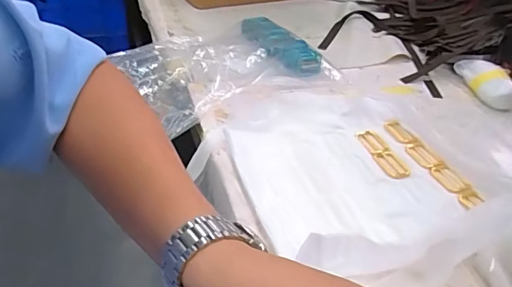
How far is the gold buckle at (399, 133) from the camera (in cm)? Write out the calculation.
Opposite edges: (386, 122), (412, 143)
True size ≈ 4.5 cm
Size in pixels = √((412 − 386)² + (143 − 122)²) = 33 px
Focal length ≈ 440 px
Distance = focal length × true size / size in pixels = 440 × 4.5 / 33 = 60.0 cm
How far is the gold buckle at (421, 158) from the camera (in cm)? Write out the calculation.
Opposite edges: (408, 144), (433, 168)
True size ≈ 4.4 cm
Size in pixels = √((433 − 408)² + (168 − 144)²) = 35 px
Distance = focal length × true size / size in pixels = 440 × 4.4 / 35 = 55.3 cm
